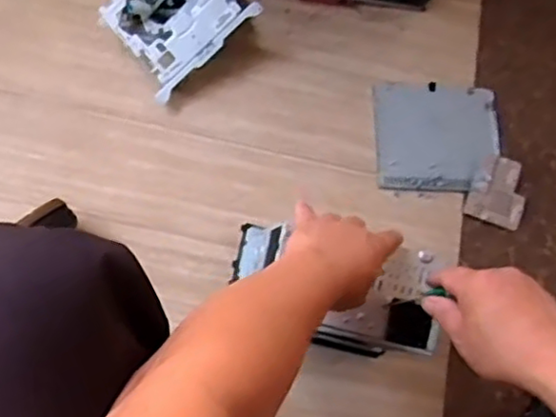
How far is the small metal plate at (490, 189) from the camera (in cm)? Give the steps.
Edge pixels: (509, 158), (486, 224)
Physical size ~ 9.8 cm
Size in the image = sqrt((509 - 486)**2 + (224 - 158)**2) = 70 px
Focal length ~ 660 px
Depth = focal length * physical size / size in the image = 660 * 9.8 / 70 = 92.4 cm
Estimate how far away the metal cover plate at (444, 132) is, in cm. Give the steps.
Edge pixels: (374, 138), (499, 138)
Physical size ~ 17.9 cm
Size in the image = 499 - 374 = 125 px
Depth = focal length * physical size / size in the image = 660 * 17.9 / 125 = 94.5 cm
